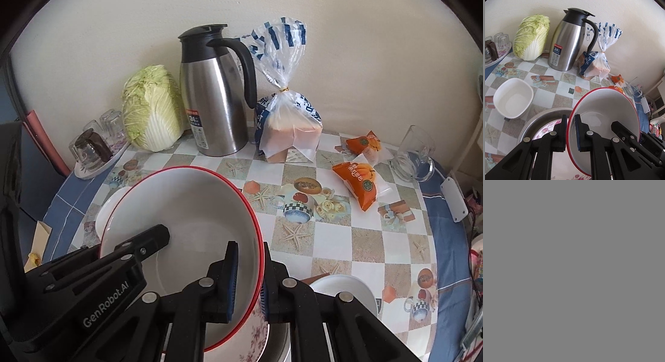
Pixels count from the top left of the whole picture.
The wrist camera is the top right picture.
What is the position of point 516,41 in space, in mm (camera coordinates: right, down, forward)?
(-217, -189, 226)

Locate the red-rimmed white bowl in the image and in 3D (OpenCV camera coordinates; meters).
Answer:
(606, 111), at (0.057, 0.037, 0.141)

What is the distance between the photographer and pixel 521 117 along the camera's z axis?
0.202 metres

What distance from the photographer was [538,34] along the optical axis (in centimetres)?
23.7

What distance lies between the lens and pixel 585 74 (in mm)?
349

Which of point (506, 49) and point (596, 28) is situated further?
point (506, 49)

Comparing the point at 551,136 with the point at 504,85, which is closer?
the point at 551,136

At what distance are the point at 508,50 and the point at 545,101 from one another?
0.365 m

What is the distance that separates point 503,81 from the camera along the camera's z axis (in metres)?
0.237

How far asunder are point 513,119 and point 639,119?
0.614 meters

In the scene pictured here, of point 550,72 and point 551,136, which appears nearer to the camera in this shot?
point 551,136

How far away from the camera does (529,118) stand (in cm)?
21.3

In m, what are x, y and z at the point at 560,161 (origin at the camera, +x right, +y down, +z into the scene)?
(-0.036, 0.190, 0.165)

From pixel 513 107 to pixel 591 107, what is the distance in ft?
0.755

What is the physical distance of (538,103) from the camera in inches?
9.79

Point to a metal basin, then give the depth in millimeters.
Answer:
[537,119], 171 millimeters

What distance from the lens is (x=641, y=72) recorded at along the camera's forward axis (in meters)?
0.467

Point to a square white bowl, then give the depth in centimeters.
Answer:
[513, 98], 22.2 centimeters

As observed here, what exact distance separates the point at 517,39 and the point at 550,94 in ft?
0.836

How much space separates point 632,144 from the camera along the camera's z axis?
0.225 ft
